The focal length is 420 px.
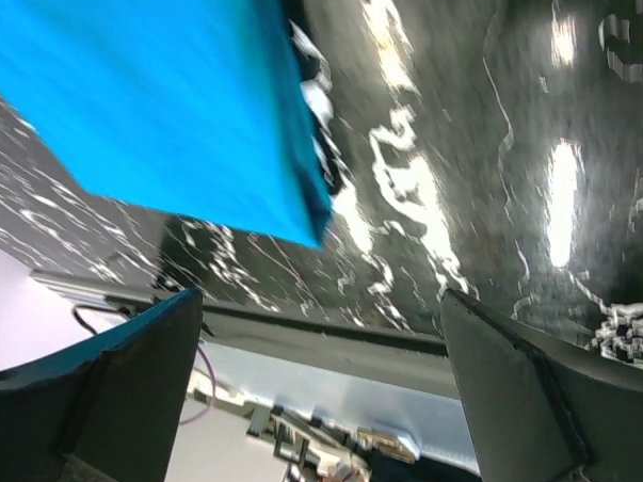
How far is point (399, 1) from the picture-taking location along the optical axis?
15.0 centimetres

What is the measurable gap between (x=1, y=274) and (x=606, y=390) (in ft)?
2.977

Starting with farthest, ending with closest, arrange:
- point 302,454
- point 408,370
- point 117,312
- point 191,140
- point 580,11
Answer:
1. point 302,454
2. point 117,312
3. point 408,370
4. point 191,140
5. point 580,11

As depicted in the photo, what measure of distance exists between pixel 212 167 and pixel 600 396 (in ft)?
0.661

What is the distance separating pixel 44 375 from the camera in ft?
0.246

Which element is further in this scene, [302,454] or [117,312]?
[302,454]

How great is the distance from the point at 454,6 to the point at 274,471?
2.687 meters

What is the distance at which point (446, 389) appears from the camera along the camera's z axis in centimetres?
46.8

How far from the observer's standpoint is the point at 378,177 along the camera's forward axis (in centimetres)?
23.0

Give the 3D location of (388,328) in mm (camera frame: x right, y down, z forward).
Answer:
(64, 83, 395)

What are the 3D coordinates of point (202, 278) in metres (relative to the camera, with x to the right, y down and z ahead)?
(-0.131, 0.042, 0.460)

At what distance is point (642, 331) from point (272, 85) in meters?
0.269

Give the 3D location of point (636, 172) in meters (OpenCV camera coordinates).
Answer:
(0.132, -0.029, 0.172)

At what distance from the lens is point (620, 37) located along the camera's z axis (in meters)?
0.135

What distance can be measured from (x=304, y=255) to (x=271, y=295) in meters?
0.112

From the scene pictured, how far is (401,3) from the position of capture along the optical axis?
15.1cm

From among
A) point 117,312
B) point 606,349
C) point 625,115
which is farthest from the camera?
point 117,312

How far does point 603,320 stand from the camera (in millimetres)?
264

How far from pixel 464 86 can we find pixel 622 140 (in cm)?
6.5

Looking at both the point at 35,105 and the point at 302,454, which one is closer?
the point at 35,105

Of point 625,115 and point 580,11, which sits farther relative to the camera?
point 625,115

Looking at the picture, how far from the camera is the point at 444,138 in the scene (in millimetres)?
193

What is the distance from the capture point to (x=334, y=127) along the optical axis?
211mm
